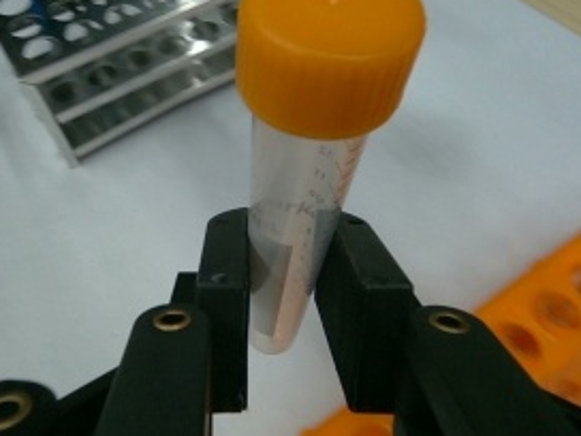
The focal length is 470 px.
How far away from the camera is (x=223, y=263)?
7.9 centimetres

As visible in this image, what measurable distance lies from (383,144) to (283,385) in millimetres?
158

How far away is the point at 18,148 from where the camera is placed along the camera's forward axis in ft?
0.925

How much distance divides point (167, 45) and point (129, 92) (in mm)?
37

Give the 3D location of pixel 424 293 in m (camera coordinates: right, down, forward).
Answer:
(0.066, 0.038, 0.242)

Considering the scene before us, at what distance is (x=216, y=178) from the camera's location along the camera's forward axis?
0.275m

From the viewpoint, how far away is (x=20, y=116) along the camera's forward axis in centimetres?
29.7

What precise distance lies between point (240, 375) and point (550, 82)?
1.081 ft

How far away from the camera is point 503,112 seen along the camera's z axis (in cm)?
31.1

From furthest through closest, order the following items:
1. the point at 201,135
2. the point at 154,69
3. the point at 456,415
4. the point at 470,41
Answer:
the point at 470,41 → the point at 201,135 → the point at 154,69 → the point at 456,415

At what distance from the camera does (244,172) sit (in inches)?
10.98

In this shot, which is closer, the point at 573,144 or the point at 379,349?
the point at 379,349

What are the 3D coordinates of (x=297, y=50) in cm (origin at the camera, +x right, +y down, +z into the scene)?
(0.1, -1.6, 4.3)

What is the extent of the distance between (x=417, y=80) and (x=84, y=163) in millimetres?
227

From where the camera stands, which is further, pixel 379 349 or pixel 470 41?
pixel 470 41

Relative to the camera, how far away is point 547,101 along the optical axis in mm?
317

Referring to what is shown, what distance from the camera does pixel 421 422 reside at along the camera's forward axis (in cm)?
6.7

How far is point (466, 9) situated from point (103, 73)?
27.5 cm

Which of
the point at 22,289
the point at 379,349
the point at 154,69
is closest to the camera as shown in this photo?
the point at 379,349

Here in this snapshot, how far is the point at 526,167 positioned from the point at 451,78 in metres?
0.081

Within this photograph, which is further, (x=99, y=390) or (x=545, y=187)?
(x=545, y=187)

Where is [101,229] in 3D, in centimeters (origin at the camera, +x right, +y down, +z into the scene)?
(-10.8, 0.7, 25.4)

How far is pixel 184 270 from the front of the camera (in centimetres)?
24.3
